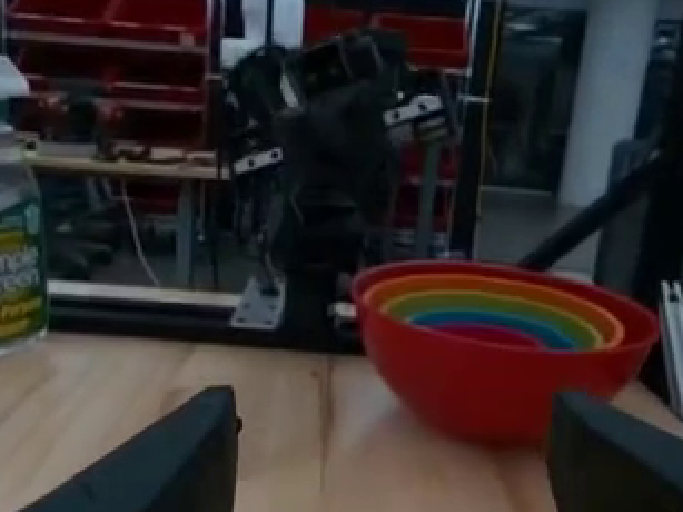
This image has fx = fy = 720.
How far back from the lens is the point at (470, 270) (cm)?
72 centimeters or so.
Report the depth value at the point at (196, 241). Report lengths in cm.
Estimated at 338 centimeters.
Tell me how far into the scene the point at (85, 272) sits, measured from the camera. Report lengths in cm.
362 centimeters, roughly.
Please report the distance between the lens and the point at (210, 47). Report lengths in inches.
Approximately 142 inches.
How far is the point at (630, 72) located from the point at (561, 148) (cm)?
About 69 centimeters, straight-line.
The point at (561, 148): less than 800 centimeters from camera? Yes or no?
yes
